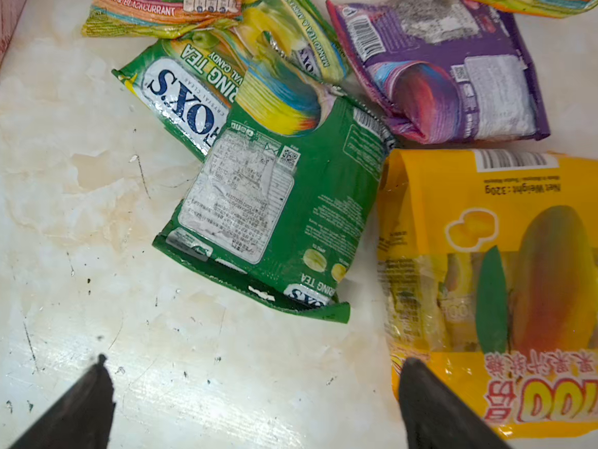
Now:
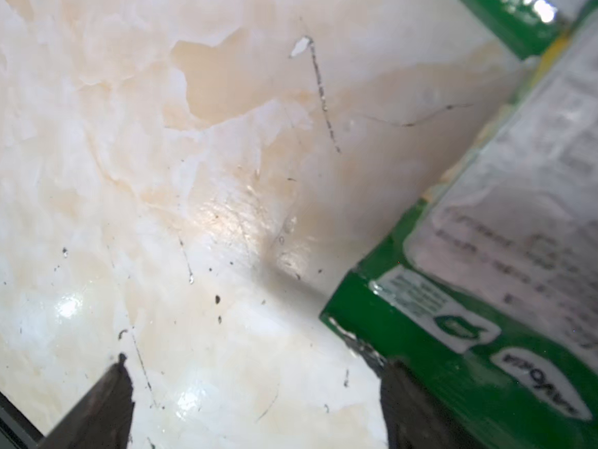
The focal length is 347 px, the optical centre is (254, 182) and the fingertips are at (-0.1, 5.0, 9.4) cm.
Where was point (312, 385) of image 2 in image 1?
[140, 312]
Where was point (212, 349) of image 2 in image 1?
[83, 312]
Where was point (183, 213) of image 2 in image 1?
[70, 236]
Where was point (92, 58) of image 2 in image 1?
[18, 159]
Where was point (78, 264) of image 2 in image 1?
out of view
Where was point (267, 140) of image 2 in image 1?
[118, 196]
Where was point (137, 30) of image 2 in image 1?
[51, 147]
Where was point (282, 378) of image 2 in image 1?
[125, 314]
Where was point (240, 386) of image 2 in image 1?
[101, 329]
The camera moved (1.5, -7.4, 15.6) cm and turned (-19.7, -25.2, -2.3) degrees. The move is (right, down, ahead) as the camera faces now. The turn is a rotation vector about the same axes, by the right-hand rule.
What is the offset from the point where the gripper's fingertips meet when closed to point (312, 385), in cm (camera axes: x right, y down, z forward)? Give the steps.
Same point in image 1: (140, 312)
Lens distortion: small
With the camera's turn undone = (140, 312) rotated by (19.7, 25.2, 2.3) degrees = (298, 182)
Parallax in y = 182 - 385 = -203 px
Pixels from centre = 182 - 182 = 0 px
Depth = (focal length × move down - pixels from centre × move ahead) / parallax = (347 × (-7.4) - 0 × 15.6) / (-203) = (-2567.8 - 0) / (-203) = -2567.8 / (-203) = 12.6 cm
Right of the camera ≈ 2.2 cm
Down from the camera ≈ 6.9 cm
From the fingertips = (right, down, depth) - fingertips = (2.2, 6.9, 12.6) - (-0.1, 5.0, 9.4) = (2.3, 1.9, 3.2) cm
Between the fingers? no
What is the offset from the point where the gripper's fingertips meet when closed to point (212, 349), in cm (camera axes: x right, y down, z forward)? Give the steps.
Same point in image 1: (83, 312)
Lens distortion: small
With the camera's turn undone = (83, 312) rotated by (19.7, 25.2, 2.3) degrees = (251, 176)
Parallax in y = 176 - 349 = -173 px
Pixels from centre = 176 - 182 = -6 px
Depth = (focal length × move down - pixels from centre × move ahead) / parallax = (347 × (-7.4) - (-6) × 15.6) / (-173) = (-2567.8 - (-93.6)) / (-173) = -2474.2 / (-173) = 14.3 cm
Right of the camera ≈ -1.7 cm
Down from the camera ≈ 6.4 cm
From the fingertips = (right, down, depth) - fingertips = (-1.7, 6.4, 14.3) - (-0.1, 5.0, 9.4) = (-1.6, 1.4, 4.9) cm
Between the fingers? no
